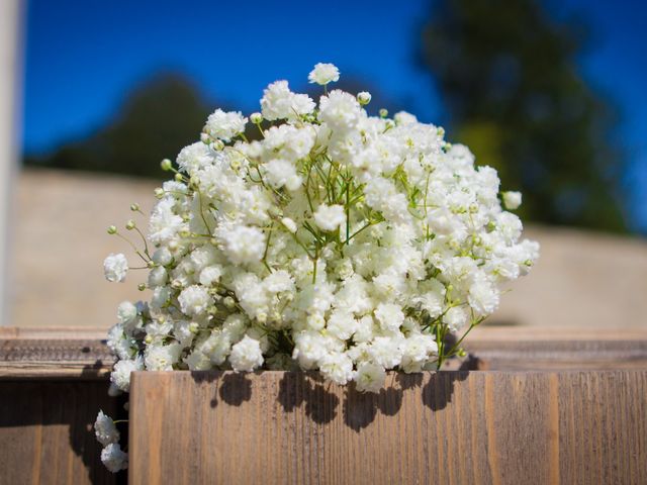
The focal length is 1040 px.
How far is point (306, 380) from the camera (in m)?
0.247
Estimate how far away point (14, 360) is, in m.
0.277
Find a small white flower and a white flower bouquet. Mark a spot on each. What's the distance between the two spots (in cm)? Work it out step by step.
Small white flower: pixel (243, 244), depth ≈ 23.3 cm
White flower bouquet: pixel (315, 249), depth ≈ 25.2 cm
Difference across the image ≈ 1.6 cm
Depth difference = 25.2 - 23.3 = 1.9 cm
Straight-line distance = √(difference across the image² + depth difference²) = √(1.6² + 1.9²) = 2.5 cm
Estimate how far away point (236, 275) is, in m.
0.248
